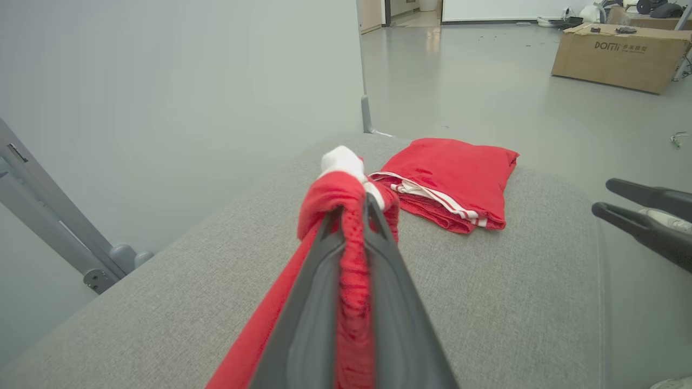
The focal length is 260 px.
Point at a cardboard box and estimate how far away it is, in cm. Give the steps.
Position in the image: (617, 54)
Edges: (619, 86), (624, 26)
Size in the image = sqrt((624 - 619)^2 + (86 - 26)^2) = 60 px
True size ≈ 32.5 cm
Depth = focal length * true size / size in the image = 260 * 32.5 / 60 = 140.8 cm
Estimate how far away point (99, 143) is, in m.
0.488
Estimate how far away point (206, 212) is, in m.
0.710
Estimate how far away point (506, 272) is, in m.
0.273
